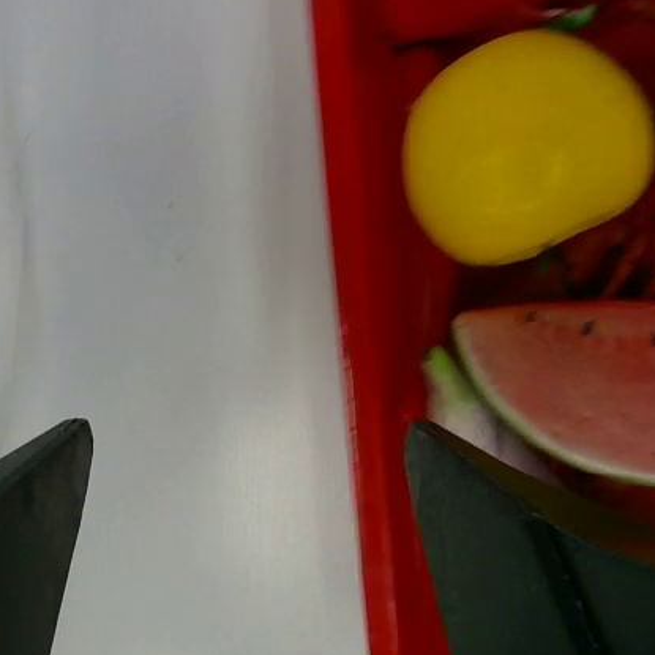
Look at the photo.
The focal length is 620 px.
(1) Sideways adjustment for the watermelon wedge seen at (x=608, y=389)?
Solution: It comes to 12.5 cm right.
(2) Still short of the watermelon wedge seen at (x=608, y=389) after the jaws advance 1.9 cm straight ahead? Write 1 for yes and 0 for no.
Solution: 1
